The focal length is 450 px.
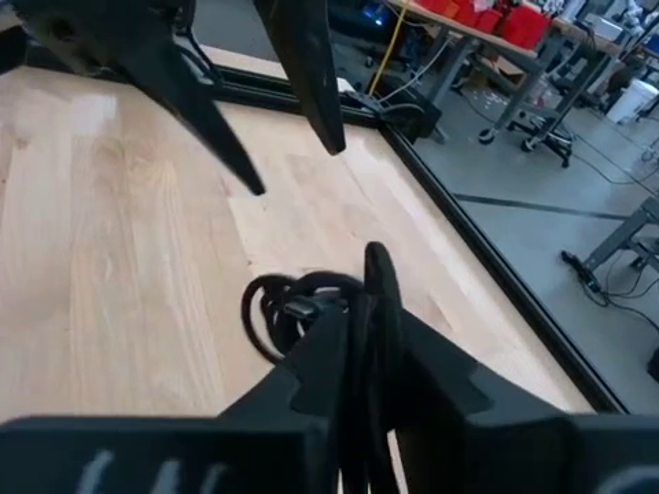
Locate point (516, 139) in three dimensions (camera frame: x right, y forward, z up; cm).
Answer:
(159.3, 384.1, 91.7)

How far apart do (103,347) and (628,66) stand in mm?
5186

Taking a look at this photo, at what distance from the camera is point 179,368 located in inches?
11.51

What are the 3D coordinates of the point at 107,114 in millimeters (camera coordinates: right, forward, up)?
(-241, 472, 144)

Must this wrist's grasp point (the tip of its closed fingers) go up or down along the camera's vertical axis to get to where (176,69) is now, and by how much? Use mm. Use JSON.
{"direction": "up", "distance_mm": 71}

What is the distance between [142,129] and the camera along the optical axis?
47.5 centimetres

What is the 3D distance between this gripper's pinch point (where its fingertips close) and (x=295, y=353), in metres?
0.033

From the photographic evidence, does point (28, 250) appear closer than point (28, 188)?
Yes

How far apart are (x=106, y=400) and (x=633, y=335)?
262.7 cm

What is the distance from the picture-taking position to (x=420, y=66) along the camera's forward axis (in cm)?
345.8

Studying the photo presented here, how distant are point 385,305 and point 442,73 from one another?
344.9 cm

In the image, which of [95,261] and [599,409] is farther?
[599,409]

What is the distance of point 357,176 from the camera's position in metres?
0.583

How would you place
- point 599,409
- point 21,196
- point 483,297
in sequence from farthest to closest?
point 483,297 > point 599,409 > point 21,196

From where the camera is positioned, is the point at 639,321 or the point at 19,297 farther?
the point at 639,321

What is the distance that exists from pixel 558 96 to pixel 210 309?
439.2 cm

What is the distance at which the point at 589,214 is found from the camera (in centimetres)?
323.5

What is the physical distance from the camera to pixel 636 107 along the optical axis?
4251 millimetres

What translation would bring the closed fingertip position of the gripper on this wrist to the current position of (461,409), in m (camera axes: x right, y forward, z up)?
(0.011, -0.050, -0.002)

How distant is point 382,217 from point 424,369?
18.26 inches

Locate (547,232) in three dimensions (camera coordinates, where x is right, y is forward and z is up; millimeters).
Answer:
(1326, 2754, 87)

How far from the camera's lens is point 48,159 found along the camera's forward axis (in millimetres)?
386

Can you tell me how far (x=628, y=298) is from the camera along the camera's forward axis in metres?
2.516

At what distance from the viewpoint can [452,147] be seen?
3.170m

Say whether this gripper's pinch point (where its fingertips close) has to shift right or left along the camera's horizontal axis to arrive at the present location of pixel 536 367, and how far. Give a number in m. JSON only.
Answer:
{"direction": "right", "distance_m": 0.195}

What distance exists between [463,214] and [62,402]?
1.598ft

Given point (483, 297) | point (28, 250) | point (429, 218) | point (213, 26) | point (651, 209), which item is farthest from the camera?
point (213, 26)
